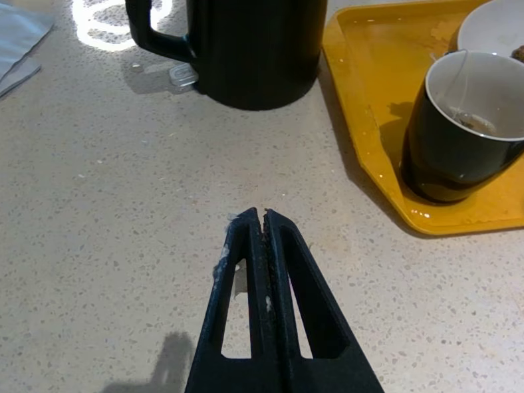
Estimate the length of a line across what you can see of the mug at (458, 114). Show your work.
Actual size ≈ 8.8 cm
Endpoints: (424, 79), (508, 166)
Size in pixels = √((508 - 424)² + (166 - 79)²) = 121 px
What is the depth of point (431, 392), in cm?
30.3
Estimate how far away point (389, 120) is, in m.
0.422
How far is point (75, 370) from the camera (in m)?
0.310
